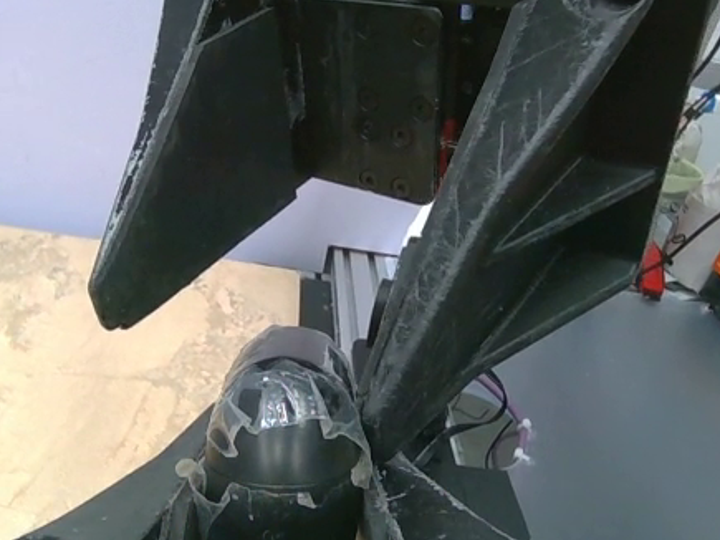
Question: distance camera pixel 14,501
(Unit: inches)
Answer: 14.8

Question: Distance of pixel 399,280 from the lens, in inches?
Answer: 4.2

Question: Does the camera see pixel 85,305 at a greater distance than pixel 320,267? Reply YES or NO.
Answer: NO

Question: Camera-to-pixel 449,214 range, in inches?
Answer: 4.1

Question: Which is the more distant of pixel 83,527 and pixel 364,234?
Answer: pixel 364,234

